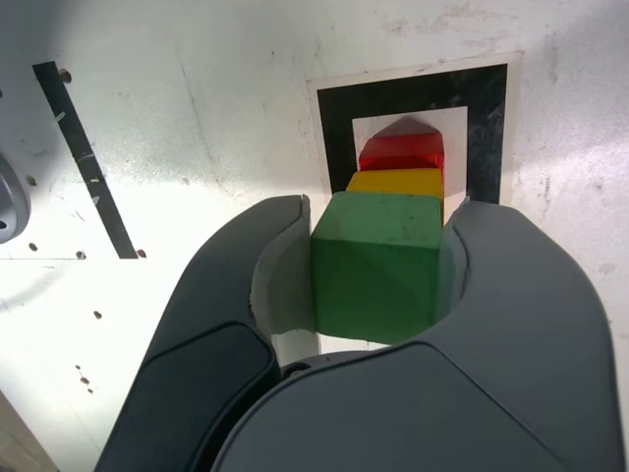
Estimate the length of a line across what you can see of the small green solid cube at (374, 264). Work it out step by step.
True span ≈ 4.8 cm
Edge pixels: (370, 340), (378, 193)
Apparent span = √((378 − 370)² + (340 − 193)²) = 147 px
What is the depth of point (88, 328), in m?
0.38
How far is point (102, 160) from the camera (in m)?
0.27
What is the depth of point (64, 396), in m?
0.45
